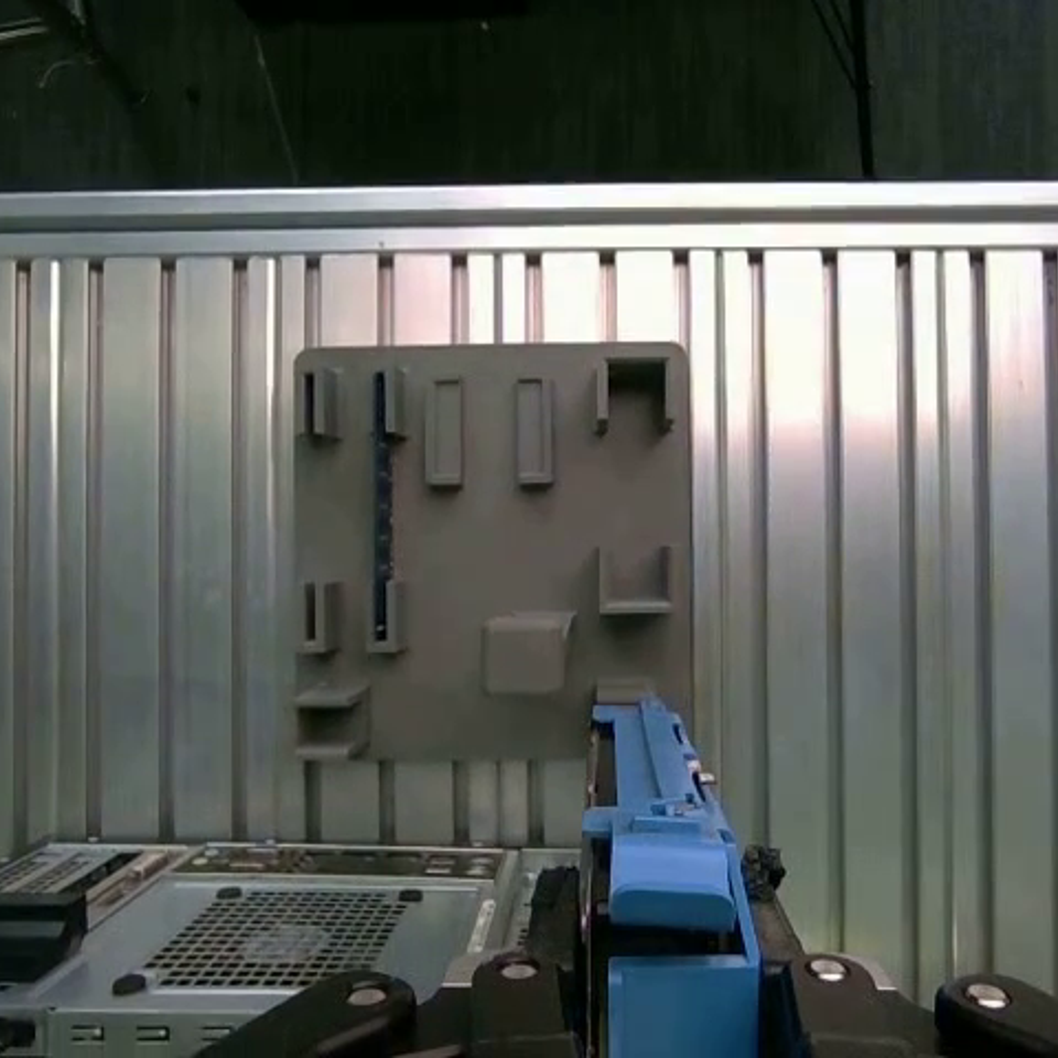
Q1. Looking at the fixture plate, how wide is it? No need to be exact.
A1. 21 cm

Q2. What is the depth value of the fixture plate? No need to be exact.
A2. 45 cm

Q3. Depth reading at the case? No need to be exact.
A3. 35 cm

